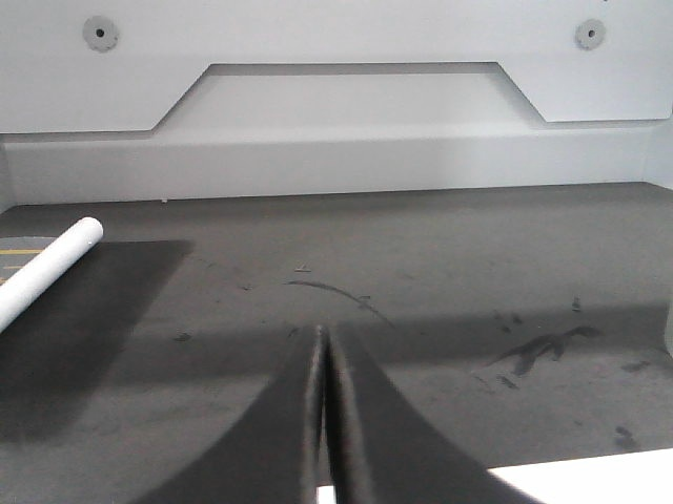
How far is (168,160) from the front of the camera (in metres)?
0.949

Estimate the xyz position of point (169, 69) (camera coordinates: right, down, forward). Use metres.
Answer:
(-0.259, -0.269, 0.882)

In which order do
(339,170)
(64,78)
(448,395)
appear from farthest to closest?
1. (339,170)
2. (64,78)
3. (448,395)

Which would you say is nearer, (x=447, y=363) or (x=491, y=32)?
(x=447, y=363)

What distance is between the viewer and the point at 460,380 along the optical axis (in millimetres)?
417

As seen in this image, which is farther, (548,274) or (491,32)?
(491,32)

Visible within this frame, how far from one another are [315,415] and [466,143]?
98.7 centimetres

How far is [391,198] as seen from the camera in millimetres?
968

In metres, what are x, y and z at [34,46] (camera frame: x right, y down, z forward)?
(-0.466, -0.295, 0.845)

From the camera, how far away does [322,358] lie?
0.098 metres

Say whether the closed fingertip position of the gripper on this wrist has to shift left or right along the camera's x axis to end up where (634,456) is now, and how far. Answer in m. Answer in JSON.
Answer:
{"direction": "right", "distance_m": 0.184}

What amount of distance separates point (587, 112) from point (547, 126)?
0.075m

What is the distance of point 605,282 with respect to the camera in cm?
59.9

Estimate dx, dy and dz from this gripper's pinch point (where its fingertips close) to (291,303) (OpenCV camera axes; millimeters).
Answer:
(-34, 50, 430)

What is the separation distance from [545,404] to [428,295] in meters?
0.195

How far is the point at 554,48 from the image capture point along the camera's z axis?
3.110 ft

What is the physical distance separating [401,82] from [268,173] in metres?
0.297

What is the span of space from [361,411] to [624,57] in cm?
110.3

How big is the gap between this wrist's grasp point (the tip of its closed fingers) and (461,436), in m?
0.278

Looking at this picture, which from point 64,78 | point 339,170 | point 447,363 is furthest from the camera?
point 339,170

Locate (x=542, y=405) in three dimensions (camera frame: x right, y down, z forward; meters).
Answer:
(0.162, 0.131, 0.386)

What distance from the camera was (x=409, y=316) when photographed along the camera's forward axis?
1.711ft

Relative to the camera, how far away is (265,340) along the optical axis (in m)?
0.479

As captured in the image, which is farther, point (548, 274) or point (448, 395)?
point (548, 274)

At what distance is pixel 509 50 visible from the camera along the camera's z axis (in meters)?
0.940

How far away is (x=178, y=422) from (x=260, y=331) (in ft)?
0.446

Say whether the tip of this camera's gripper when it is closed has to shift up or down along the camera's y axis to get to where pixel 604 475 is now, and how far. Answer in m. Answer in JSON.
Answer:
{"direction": "down", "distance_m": 0.109}
